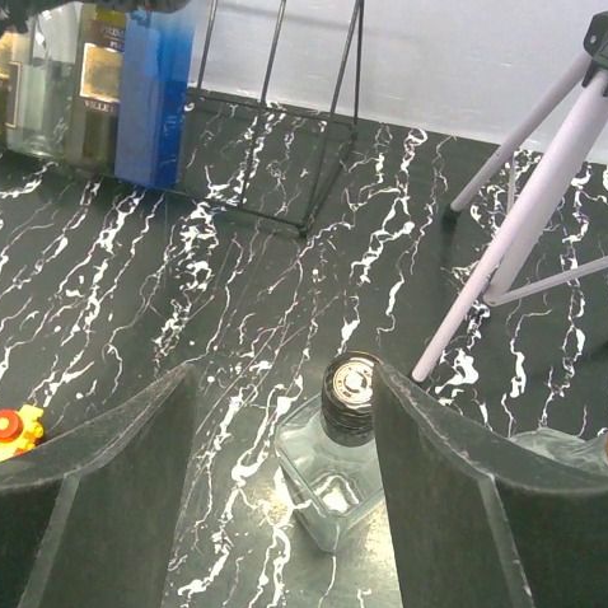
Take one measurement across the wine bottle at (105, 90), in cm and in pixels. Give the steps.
Real span ≈ 4.6 cm
Endpoints: (80, 88), (119, 92)
Span in pixels = sqrt((119 - 80)^2 + (92 - 88)^2) = 39 px
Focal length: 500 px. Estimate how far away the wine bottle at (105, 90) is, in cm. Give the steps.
Distance = focal length * real span / span in pixels = 500 * 4.6 / 39 = 59.0 cm
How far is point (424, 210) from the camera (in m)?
0.622
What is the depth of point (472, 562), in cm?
7.0
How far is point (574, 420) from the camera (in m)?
0.475
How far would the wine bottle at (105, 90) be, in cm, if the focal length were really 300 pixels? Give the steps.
Distance = focal length * real span / span in pixels = 300 * 4.6 / 39 = 35.4 cm
